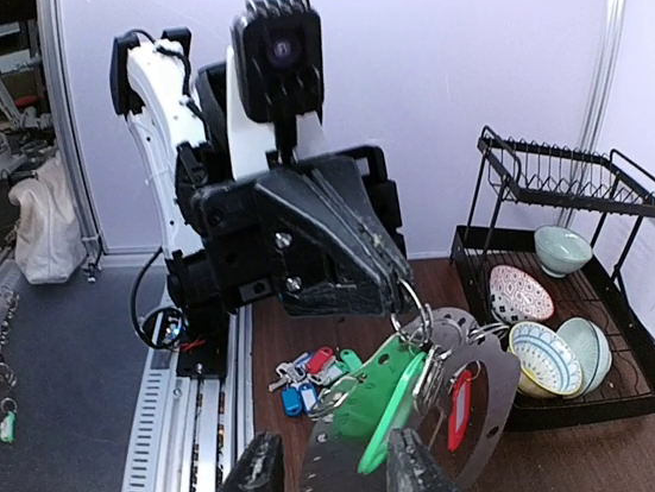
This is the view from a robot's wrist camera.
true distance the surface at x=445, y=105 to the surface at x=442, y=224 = 243 millimeters
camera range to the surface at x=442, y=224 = 795 millimeters
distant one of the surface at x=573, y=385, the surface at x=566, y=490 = The surface at x=573, y=385
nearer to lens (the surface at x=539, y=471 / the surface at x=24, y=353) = The surface at x=539, y=471
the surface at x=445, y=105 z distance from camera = 668 millimeters
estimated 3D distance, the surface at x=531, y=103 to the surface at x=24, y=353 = 997 millimeters
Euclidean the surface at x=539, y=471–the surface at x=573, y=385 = 119 millimeters
